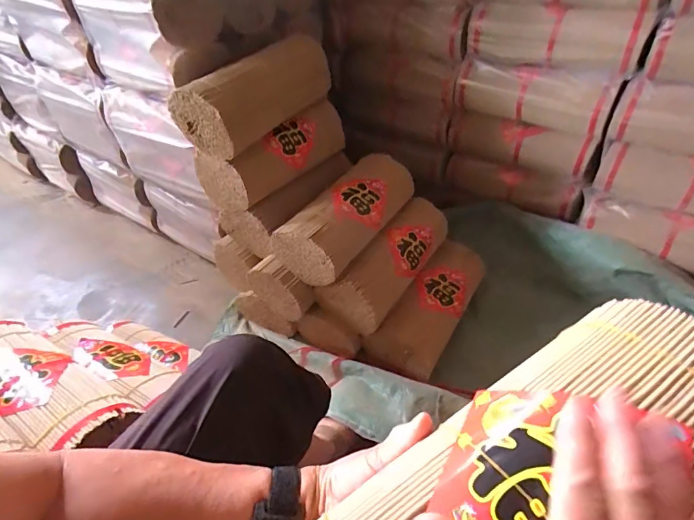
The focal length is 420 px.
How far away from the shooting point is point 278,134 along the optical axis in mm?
855

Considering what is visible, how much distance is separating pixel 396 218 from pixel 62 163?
42.76 inches

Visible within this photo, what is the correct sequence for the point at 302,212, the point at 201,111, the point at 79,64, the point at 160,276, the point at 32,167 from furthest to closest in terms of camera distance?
the point at 32,167
the point at 160,276
the point at 79,64
the point at 302,212
the point at 201,111

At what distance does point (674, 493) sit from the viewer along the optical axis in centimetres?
18.9

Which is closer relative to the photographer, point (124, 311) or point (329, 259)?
point (329, 259)

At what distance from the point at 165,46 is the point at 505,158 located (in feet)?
2.495

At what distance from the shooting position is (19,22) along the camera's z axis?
1.028 meters

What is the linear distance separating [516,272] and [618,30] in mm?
517

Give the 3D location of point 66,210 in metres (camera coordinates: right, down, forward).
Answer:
(-0.946, -0.168, 1.415)

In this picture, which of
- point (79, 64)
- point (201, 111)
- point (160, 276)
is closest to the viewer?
point (201, 111)

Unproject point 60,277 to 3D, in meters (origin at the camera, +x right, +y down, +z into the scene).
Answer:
(-0.800, 0.048, 1.176)

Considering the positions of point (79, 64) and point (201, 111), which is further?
point (79, 64)

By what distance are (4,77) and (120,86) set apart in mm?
577

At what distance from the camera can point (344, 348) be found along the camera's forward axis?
0.907 m

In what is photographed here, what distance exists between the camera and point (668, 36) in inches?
28.43

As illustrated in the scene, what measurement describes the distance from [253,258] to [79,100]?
0.583m

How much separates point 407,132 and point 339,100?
9.22 inches

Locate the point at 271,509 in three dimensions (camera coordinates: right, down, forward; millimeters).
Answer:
(-54, 176, 297)

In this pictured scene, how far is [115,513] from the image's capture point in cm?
26.6

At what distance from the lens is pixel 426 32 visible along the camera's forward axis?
3.339ft

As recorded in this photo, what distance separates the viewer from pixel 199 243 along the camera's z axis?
113.1 cm

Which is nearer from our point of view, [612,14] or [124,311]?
[612,14]

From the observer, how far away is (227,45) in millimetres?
824
